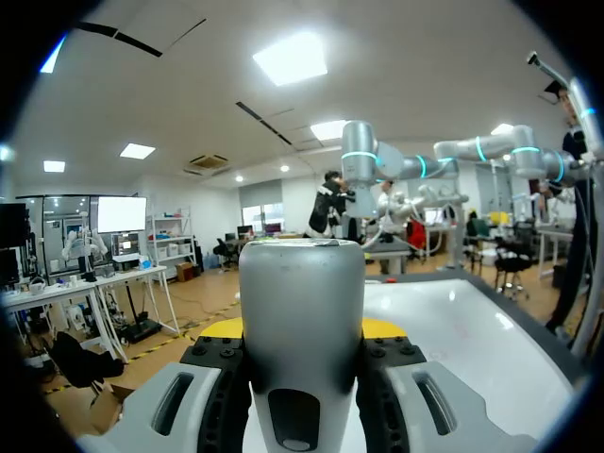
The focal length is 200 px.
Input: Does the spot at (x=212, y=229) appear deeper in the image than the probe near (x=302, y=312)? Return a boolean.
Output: True
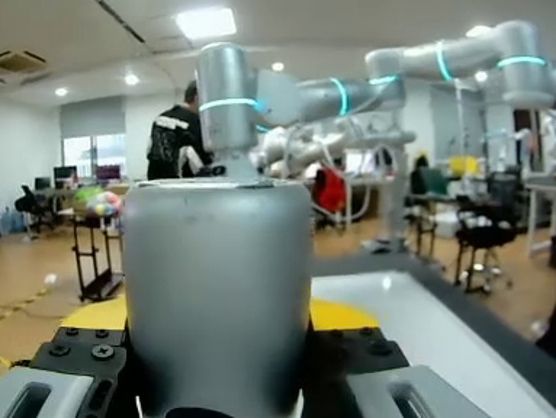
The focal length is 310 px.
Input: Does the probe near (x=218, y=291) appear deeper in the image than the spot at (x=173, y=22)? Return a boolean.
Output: False
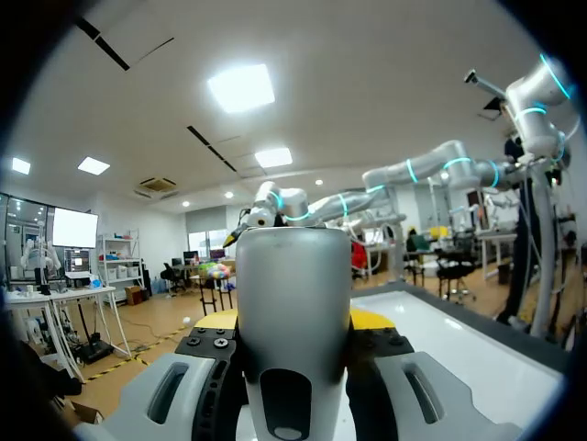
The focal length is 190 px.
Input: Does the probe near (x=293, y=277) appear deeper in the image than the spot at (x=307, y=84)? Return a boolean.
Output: False
